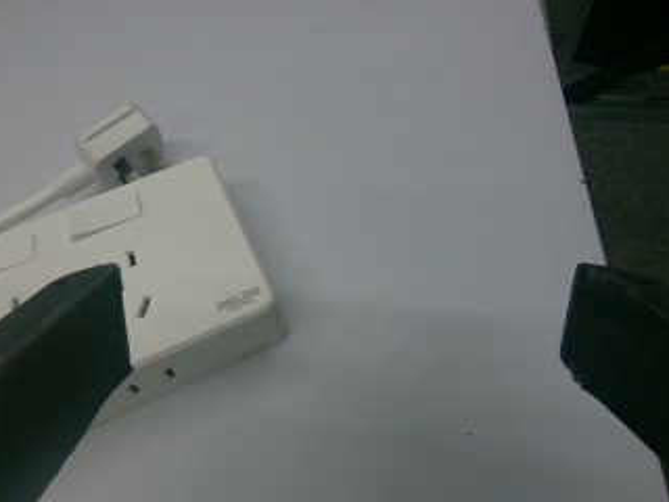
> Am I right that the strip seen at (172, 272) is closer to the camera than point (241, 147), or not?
yes
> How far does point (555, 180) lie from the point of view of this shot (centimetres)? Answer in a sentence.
The camera is separated from point (555, 180) by 20.9 cm.
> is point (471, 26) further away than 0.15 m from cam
yes
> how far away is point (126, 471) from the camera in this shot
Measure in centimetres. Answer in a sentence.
In this image, the depth of point (126, 471) is roughly 14.6 cm.
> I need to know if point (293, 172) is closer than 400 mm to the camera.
yes
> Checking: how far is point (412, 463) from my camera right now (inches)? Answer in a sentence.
The estimated depth of point (412, 463) from the camera is 5.7 in.
